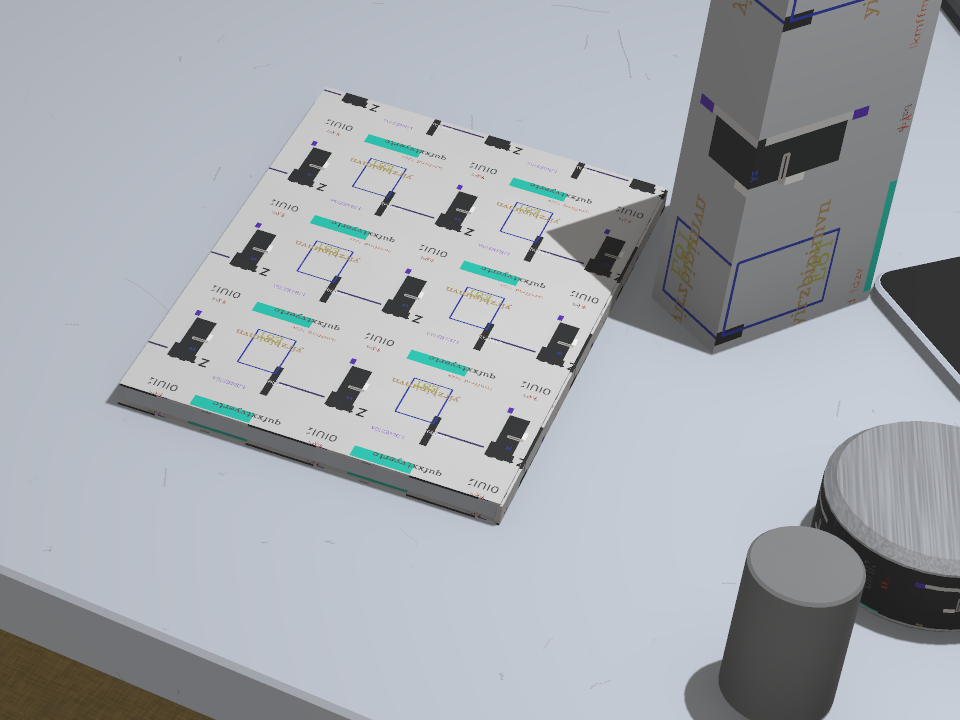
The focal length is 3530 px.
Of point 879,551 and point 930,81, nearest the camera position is point 879,551.
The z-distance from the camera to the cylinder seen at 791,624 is 3.9 feet.
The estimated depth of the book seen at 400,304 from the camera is 4.5 feet.
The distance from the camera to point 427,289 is 4.5 feet.
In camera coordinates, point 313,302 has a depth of 4.5 feet.
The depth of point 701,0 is 5.2 feet.
